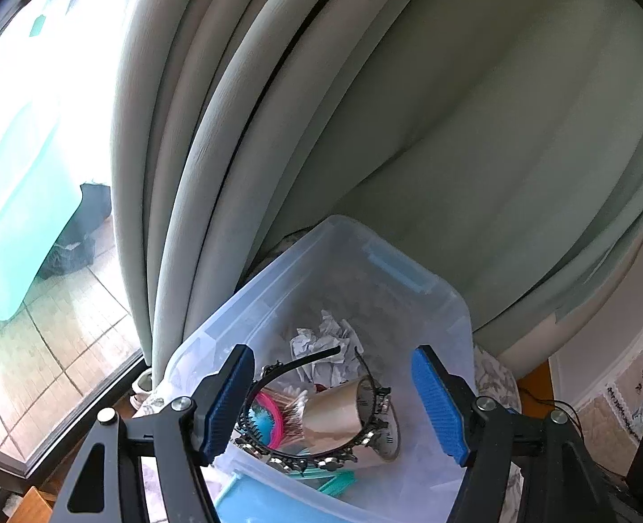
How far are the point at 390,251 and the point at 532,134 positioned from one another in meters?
0.328

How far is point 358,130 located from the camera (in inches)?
16.02

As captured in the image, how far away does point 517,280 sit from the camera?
44.5 cm

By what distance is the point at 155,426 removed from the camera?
61mm

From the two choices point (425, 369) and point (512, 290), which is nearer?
point (425, 369)

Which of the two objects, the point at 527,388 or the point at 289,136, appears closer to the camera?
the point at 289,136

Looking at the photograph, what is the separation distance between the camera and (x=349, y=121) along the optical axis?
0.397 meters

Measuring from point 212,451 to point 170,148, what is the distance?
280 millimetres

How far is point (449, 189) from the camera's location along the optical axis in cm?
43.2

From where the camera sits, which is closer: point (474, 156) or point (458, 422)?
point (458, 422)

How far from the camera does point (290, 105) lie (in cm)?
20.4

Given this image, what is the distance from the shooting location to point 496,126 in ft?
1.133

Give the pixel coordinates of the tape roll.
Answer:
(333, 418)

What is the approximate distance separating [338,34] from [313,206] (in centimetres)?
32.9

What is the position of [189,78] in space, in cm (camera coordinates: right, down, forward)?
(-12.8, -17.5, 19.9)

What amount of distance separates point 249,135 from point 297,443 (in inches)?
11.59

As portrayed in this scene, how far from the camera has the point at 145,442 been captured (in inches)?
2.33

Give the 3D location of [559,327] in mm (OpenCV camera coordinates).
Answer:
(566, 152, 460)
